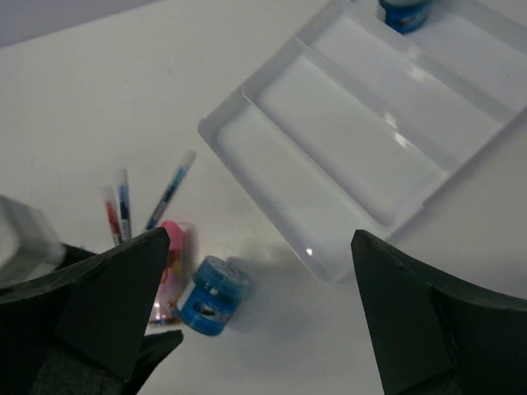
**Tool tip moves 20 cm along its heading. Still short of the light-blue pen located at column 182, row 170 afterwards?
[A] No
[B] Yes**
B

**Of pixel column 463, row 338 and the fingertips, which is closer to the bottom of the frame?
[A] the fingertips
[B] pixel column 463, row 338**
B

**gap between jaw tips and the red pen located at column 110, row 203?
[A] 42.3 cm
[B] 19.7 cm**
A

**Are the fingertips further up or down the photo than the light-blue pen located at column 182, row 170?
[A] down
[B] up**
A

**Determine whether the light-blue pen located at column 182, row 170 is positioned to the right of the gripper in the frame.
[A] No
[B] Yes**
A

